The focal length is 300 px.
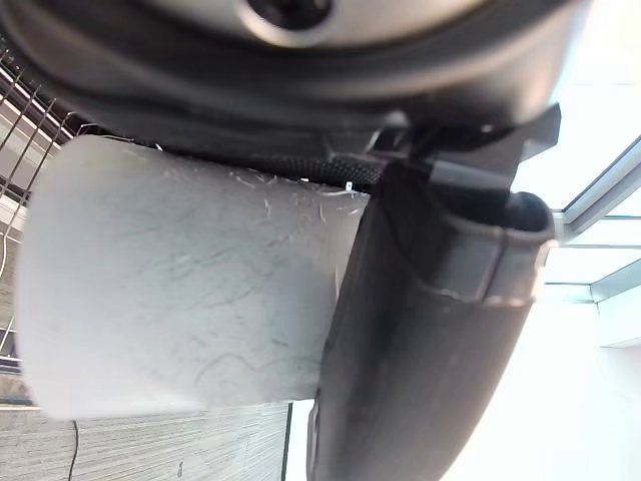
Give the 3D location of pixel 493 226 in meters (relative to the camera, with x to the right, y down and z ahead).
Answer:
(0.025, -0.004, 0.049)

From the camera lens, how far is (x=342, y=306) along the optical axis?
72 millimetres

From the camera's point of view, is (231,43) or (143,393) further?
(143,393)

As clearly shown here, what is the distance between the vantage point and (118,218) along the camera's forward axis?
0.075m

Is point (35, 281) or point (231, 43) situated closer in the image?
point (231, 43)

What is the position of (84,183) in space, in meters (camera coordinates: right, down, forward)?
(-0.060, -0.017, 0.074)

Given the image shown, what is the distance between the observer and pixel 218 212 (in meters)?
0.082

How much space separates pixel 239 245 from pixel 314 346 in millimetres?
34

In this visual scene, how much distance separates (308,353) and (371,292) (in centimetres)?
3.1

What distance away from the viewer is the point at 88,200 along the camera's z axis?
0.240 ft

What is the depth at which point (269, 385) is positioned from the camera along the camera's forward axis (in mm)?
80

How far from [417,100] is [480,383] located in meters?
0.053

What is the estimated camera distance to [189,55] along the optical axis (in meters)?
0.044

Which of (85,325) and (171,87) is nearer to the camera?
(171,87)

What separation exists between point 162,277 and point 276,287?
0.091 feet

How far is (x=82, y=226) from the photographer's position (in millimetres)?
72

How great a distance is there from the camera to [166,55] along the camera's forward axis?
0.044m

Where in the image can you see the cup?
(181, 282)
